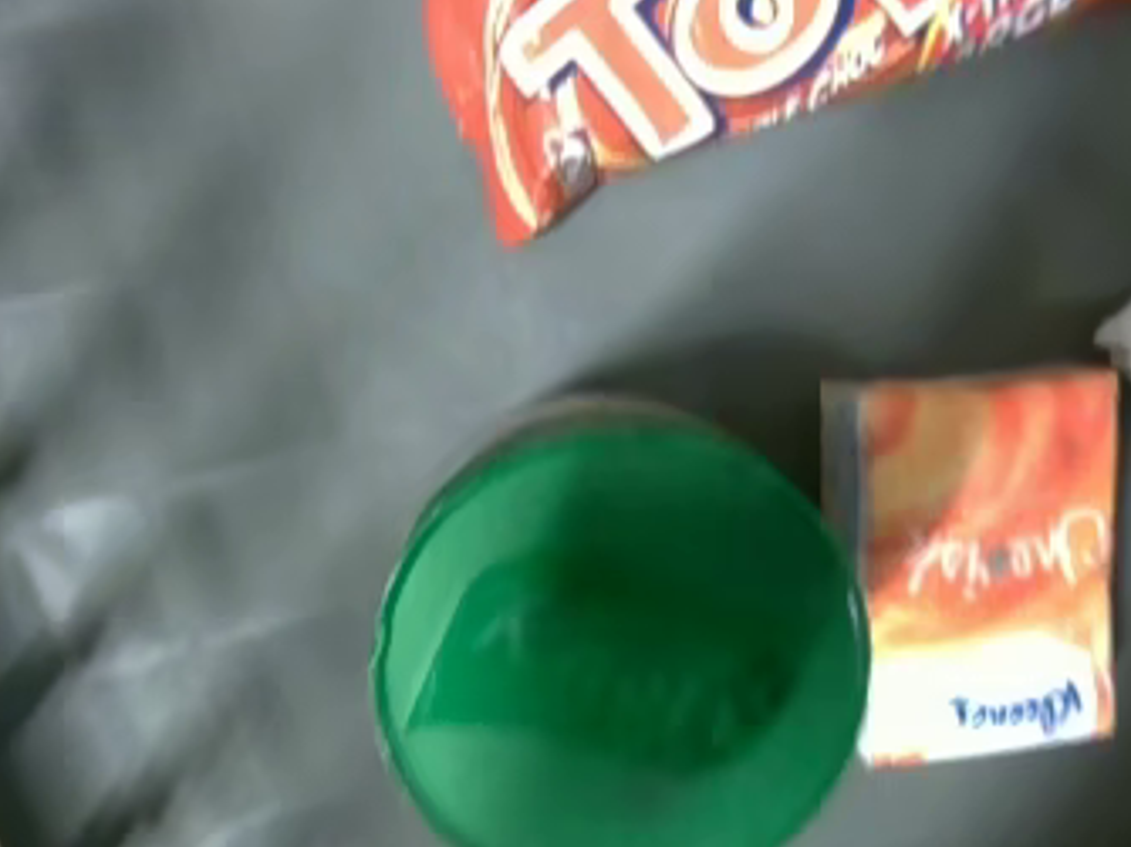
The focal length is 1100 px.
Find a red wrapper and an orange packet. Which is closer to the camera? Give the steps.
Red wrapper: at (612, 69), depth ≈ 18.9 cm
Orange packet: at (970, 460), depth ≈ 21.0 cm
Depths: 18.9 < 21.0
Closer to the camera: red wrapper
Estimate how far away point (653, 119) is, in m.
0.192
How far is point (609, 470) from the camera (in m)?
0.133
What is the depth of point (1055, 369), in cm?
21.6
